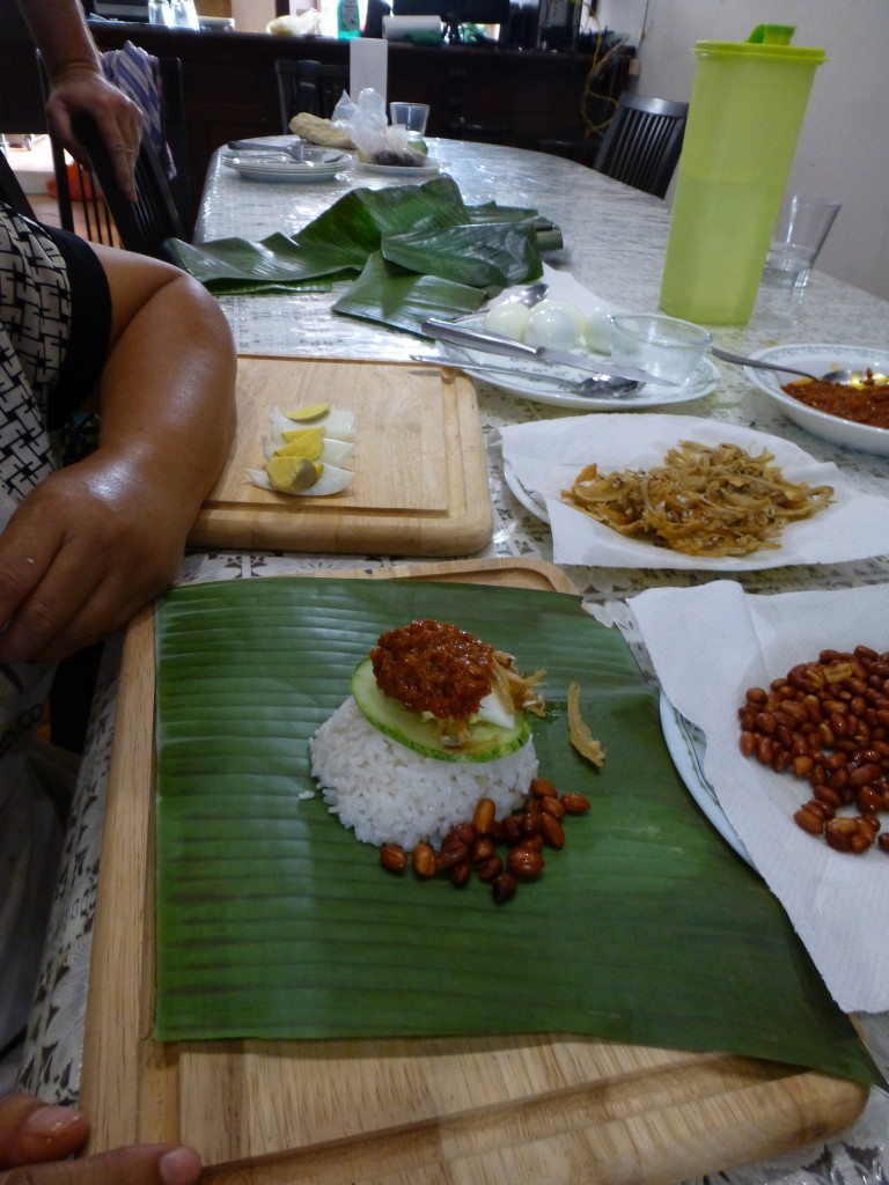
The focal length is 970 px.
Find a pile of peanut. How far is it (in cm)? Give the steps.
Location: (496, 841)
Endpoints: (389, 870), (588, 808)
Span in pixels = sqrt((588 - 389)**2 + (870 - 808)**2) = 208 px
True span ~ 10.1 cm
Depth = focal length * true span / span in pixels = 970 * 10.1 / 208 = 47.1 cm
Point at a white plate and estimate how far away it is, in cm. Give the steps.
Location: (573, 400)
Endpoints: (442, 355), (714, 389)
Span in pixels = sqrt((714 - 442)**2 + (389 - 355)**2) = 274 px
True span ~ 23.5 cm
Depth = focal length * true span / span in pixels = 970 * 23.5 / 274 = 83.2 cm
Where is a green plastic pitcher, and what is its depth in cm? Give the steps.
Location: (734, 171)
Endpoints: (698, 322), (770, 26)
Span in pixels = sqrt((770 - 698)**2 + (322 - 26)**2) = 305 px
True span ~ 28.6 cm
Depth = focal length * true span / span in pixels = 970 * 28.6 / 305 = 91.0 cm
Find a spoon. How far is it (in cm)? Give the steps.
Location: (561, 383)
Endpoints: (412, 359), (638, 388)
Span in pixels = sqrt((638 - 412)**2 + (388 - 359)**2) = 228 px
True span ~ 19.3 cm
Depth = focal length * true span / span in pixels = 970 * 19.3 / 228 = 82.1 cm
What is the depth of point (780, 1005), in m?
0.423
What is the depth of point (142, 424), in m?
0.603
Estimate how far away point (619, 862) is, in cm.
46.8
